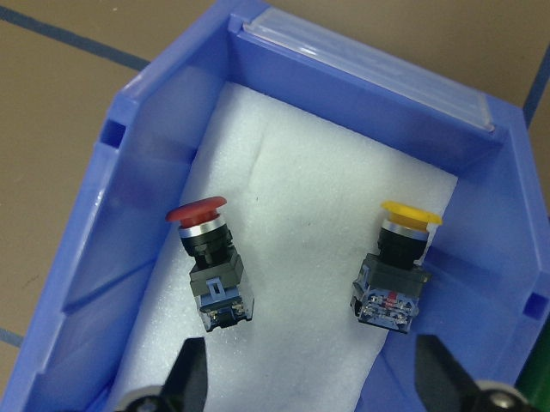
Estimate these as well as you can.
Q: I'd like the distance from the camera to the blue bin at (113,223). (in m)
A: 0.185 metres
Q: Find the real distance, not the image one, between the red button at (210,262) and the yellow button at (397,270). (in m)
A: 0.115 metres
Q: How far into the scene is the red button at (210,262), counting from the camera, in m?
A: 0.243 metres
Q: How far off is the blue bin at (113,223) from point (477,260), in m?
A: 0.187 metres
